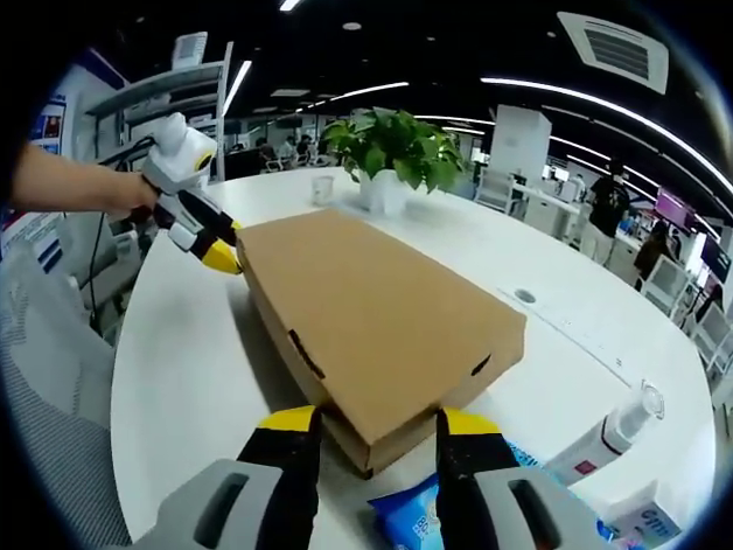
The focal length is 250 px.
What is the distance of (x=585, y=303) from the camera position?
358 mm

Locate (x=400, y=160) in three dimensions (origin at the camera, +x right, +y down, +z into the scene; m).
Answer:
(0.078, -0.272, 0.536)

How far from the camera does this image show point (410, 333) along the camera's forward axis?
13.5cm

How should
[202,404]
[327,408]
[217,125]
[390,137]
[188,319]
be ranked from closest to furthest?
[327,408] < [202,404] < [188,319] < [390,137] < [217,125]

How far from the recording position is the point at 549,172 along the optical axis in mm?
4325

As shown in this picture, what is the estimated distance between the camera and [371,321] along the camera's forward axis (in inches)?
5.62

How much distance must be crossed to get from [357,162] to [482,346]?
563 mm

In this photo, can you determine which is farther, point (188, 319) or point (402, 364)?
point (188, 319)

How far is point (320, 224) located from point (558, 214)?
10.192ft

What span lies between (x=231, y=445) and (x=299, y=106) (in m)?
7.035

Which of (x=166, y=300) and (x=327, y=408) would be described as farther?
(x=166, y=300)

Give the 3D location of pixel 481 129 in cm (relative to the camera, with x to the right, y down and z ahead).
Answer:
(274.9, -366.7, 484.1)

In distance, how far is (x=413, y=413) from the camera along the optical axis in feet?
0.303

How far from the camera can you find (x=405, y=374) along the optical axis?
4.34 inches

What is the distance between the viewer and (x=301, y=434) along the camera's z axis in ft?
0.248

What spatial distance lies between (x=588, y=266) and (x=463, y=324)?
2.469 ft

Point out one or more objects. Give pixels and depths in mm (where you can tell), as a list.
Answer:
- small white cup [321, 187]: 714 mm
- blue packet [407, 520]
- box [378, 304]: 158 mm
- white bottle [612, 438]
- potted green plant [390, 152]: 540 mm

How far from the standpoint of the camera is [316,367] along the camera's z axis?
0.113 metres
